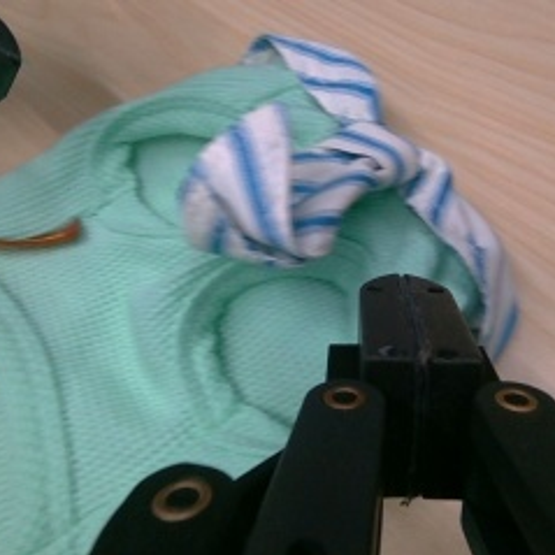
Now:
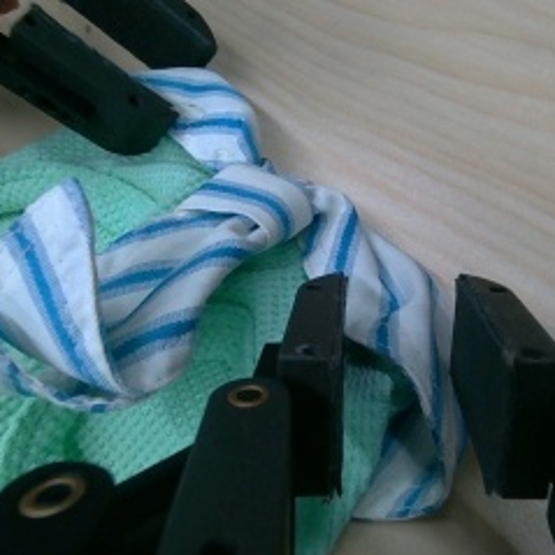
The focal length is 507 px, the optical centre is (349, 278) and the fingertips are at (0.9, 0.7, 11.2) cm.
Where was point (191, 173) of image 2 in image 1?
[328, 121]
